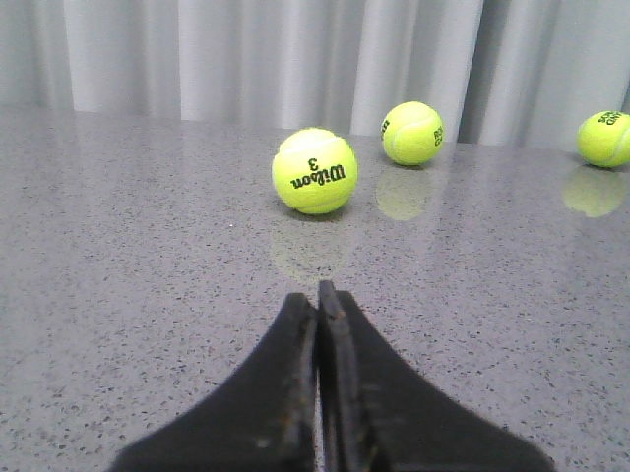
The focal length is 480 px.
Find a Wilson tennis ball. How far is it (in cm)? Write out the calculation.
Pixel: (604, 133)
Edge pixels: (603, 111), (603, 166)
Apparent size = 166 - 111 = 55 px
Physical size ≈ 6.3 cm
Depth = focal length * physical size / apparent size = 480 * 6.3 / 55 = 55.0 cm
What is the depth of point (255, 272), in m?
0.299
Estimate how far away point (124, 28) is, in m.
0.604
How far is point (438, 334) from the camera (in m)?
0.255
